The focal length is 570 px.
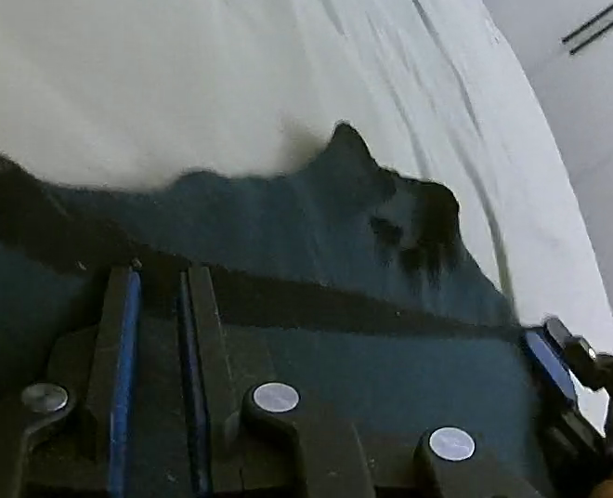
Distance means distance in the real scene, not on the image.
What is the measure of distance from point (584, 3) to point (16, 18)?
7.508 ft

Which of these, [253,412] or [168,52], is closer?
[253,412]

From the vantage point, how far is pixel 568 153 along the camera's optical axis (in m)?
1.868

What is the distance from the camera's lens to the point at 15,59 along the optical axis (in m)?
0.123

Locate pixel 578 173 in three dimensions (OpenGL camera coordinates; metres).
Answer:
(0.960, 0.212, -1.838)

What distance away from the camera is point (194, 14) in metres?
0.203

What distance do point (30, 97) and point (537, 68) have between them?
2.191 m

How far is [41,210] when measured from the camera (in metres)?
0.107

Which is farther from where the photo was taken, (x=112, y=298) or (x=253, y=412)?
(x=112, y=298)

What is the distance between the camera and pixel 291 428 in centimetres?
7.6

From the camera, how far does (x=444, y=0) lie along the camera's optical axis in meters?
0.822

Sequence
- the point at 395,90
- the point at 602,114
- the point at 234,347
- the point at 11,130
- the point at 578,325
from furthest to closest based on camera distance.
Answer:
1. the point at 602,114
2. the point at 578,325
3. the point at 395,90
4. the point at 11,130
5. the point at 234,347

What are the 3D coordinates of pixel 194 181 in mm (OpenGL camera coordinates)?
(-31, 18, -155)

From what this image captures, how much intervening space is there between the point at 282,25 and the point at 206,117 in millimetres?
110

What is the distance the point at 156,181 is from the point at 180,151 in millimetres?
17

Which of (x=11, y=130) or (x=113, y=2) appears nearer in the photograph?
(x=11, y=130)

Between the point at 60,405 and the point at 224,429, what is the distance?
23 mm

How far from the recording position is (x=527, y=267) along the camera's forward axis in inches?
19.40

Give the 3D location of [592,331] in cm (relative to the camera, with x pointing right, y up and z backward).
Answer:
(40.2, -12.8, -72.6)

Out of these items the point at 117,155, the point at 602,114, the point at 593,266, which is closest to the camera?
the point at 117,155

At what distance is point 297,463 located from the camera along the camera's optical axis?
72 millimetres

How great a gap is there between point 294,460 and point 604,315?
3.214ft

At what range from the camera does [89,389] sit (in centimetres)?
7.6
